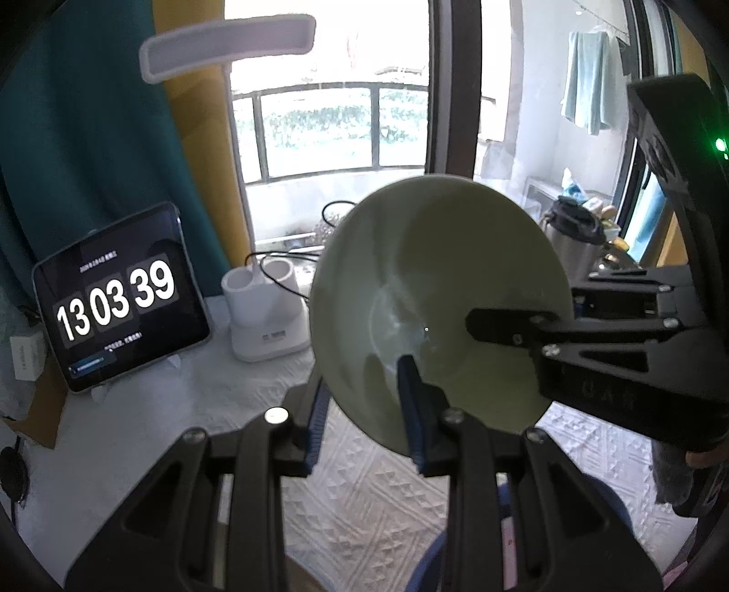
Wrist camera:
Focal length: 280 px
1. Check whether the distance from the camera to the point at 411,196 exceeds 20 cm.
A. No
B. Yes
A
